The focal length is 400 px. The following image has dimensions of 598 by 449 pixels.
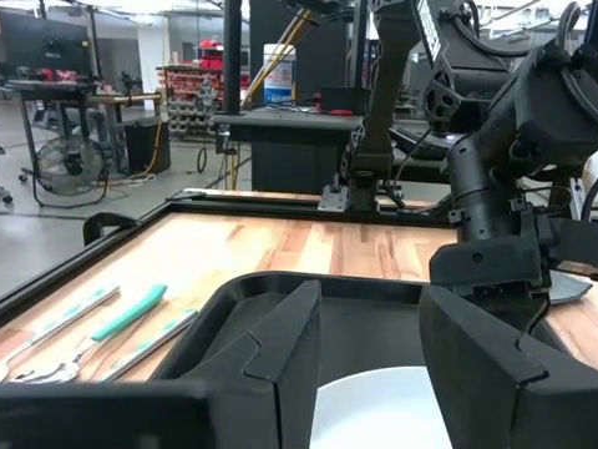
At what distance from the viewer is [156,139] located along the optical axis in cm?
414.2

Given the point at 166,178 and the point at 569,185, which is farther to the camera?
the point at 166,178

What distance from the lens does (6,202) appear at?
3.35 metres

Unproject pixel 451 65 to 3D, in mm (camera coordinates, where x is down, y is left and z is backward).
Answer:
(-132, -127, -325)

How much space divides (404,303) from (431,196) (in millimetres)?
466

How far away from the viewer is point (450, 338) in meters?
0.08

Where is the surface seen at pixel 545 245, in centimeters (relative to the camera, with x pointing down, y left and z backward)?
(1.5, -17.4, -26.9)

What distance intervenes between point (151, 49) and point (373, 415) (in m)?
5.44

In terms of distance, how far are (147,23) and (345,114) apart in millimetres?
4500

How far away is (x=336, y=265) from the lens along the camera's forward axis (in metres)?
0.59

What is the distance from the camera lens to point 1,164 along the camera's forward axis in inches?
163.47

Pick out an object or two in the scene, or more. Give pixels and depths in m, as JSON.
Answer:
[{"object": "tray", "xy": [244, 299], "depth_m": 0.489}]

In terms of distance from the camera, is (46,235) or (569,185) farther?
(46,235)

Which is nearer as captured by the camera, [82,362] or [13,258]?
[82,362]

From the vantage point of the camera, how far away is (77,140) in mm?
3627

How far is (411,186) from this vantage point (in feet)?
3.47

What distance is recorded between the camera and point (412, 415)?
303 millimetres

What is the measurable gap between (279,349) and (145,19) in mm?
5586
